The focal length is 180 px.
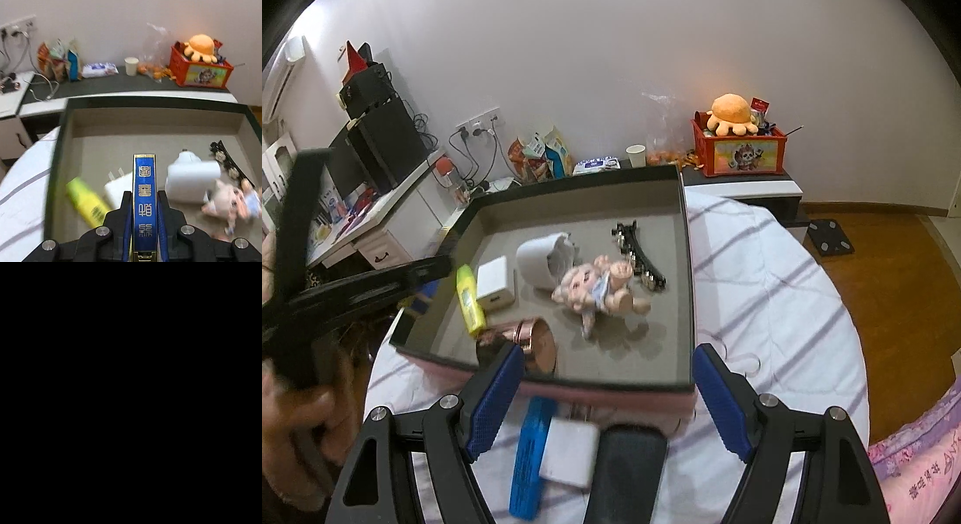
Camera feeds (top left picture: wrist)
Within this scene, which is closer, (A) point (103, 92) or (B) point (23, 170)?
(B) point (23, 170)

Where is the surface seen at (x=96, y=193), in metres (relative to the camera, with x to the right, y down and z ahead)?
(-0.042, 0.073, 0.200)

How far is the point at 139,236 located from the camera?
97 mm

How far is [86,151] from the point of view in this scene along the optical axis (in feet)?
0.784

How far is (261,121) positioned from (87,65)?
1644mm

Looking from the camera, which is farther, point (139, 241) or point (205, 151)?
point (205, 151)

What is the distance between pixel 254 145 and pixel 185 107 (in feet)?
0.414

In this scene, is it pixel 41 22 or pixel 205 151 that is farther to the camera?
pixel 41 22

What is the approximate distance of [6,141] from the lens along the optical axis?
821 millimetres

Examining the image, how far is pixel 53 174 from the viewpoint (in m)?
0.165

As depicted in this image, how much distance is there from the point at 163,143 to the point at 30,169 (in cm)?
19.8

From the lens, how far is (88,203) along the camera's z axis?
0.568ft

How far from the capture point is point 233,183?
212 mm

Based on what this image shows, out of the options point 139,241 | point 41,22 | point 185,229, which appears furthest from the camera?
point 41,22

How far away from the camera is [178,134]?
0.267 metres

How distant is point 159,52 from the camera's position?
3.016 feet

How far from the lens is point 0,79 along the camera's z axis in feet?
2.619

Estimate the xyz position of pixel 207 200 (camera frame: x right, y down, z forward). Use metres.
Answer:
(0.085, 0.076, 0.173)

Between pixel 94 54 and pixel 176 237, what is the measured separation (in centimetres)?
105.3

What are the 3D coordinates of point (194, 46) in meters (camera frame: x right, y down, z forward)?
(0.335, -0.468, 0.843)

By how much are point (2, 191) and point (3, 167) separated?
101.8 centimetres

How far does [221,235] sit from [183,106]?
0.602 feet

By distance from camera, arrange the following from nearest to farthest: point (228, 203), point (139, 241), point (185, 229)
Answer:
point (185, 229) < point (139, 241) < point (228, 203)
